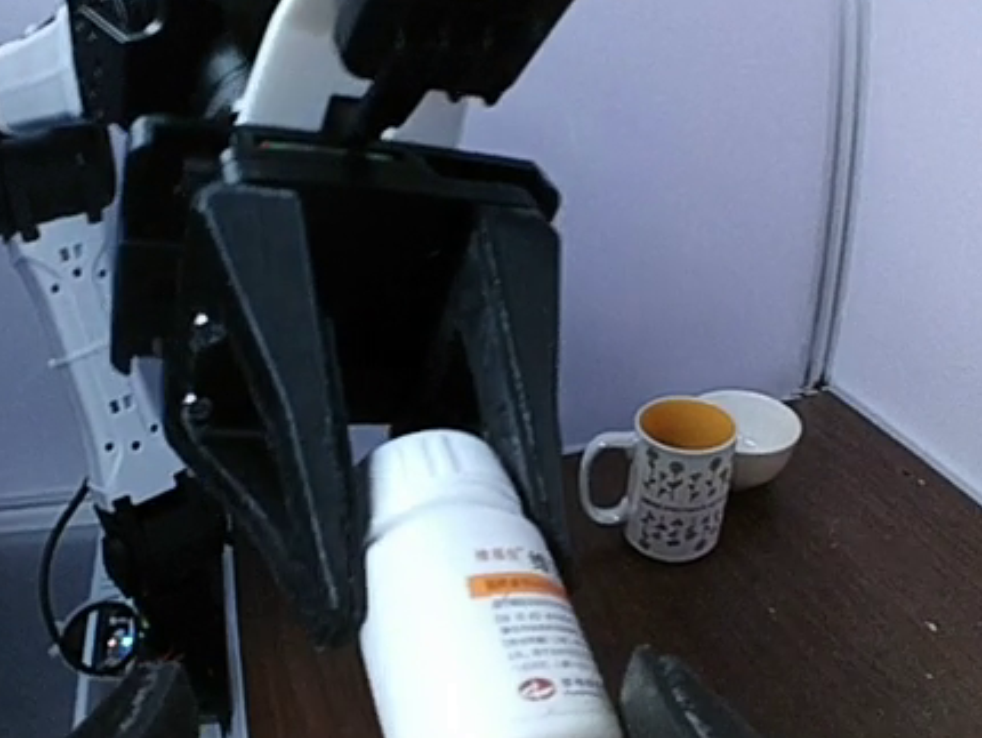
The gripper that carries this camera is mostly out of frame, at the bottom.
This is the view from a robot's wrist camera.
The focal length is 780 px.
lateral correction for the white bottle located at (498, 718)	right
